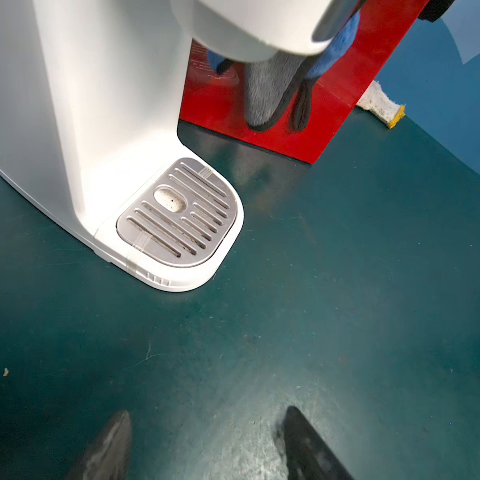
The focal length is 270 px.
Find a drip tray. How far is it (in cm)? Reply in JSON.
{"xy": [177, 222], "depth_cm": 19.7}
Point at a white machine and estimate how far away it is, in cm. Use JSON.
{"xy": [71, 71], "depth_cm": 11.0}
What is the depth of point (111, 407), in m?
0.156
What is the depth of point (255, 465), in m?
0.164
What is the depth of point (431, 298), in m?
0.266
